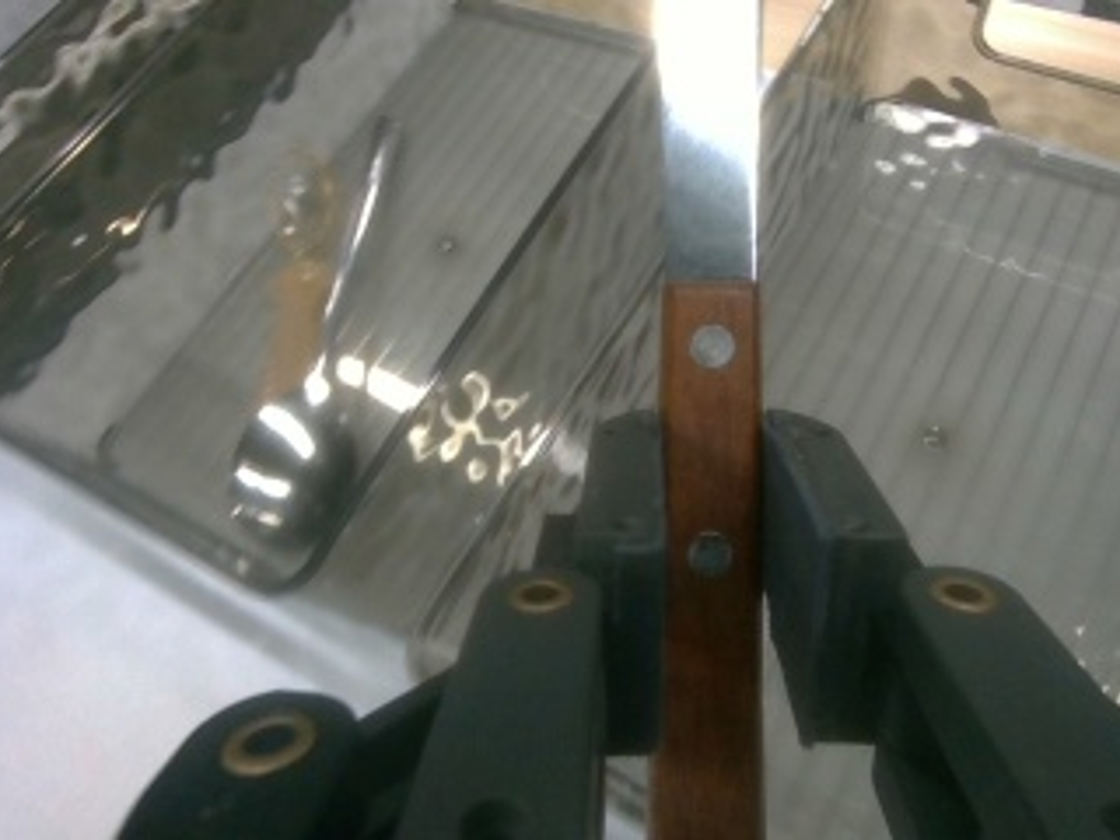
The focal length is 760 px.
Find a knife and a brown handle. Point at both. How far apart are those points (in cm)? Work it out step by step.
Knife: at (691, 390), depth ≈ 8.6 cm
Brown handle: at (708, 761), depth ≈ 8.4 cm
Offset in the image plane ≈ 4.1 cm
Depth offset = 8.6 − 8.4 = 0.2 cm
Distance = √(offset in the image plane² + depth offset²) = √(4.1² + 0.2²) = 4.1 cm
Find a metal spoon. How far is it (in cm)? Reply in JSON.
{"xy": [295, 446], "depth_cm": 25.0}
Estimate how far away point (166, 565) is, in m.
0.250
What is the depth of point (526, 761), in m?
0.048
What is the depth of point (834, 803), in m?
0.198
